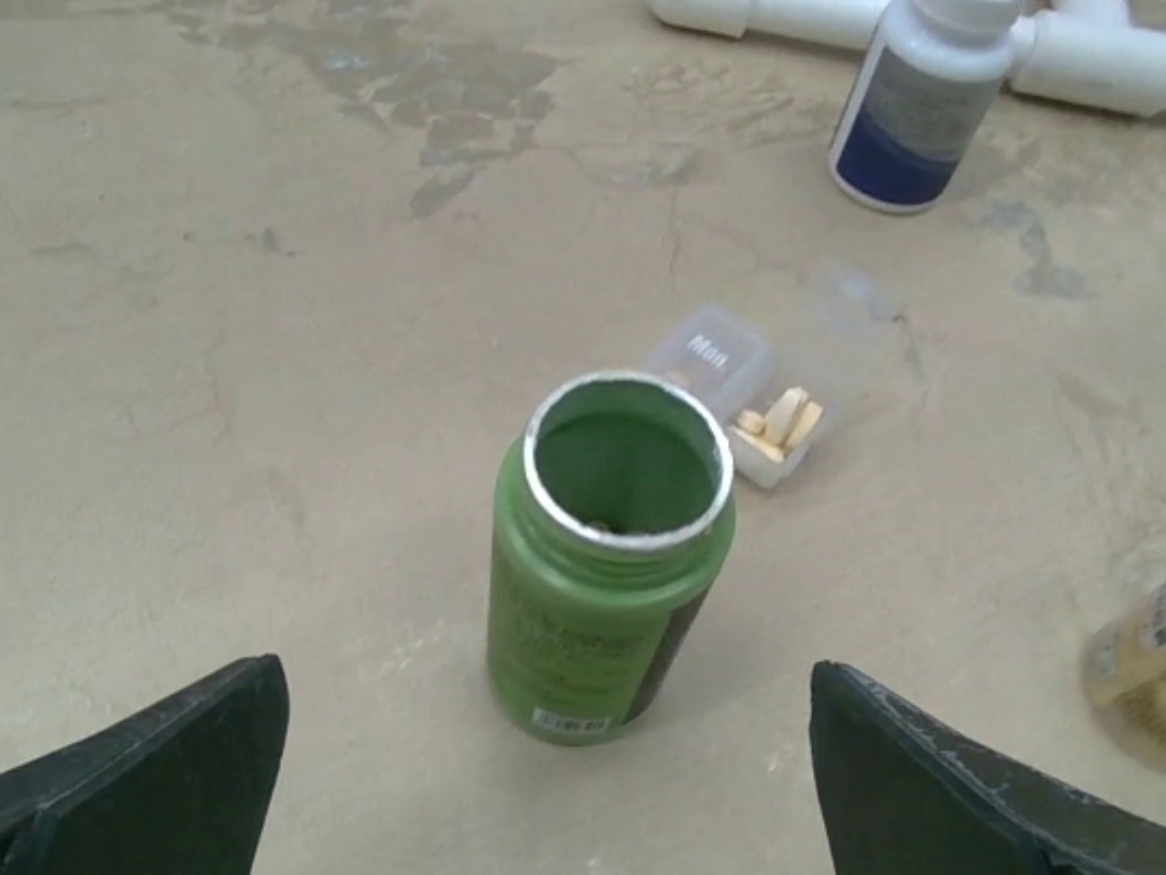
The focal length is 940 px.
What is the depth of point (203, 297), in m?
0.32
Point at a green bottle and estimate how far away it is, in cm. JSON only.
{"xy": [614, 484], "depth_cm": 21.4}
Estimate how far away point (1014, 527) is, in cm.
30.9
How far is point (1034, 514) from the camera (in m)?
0.31
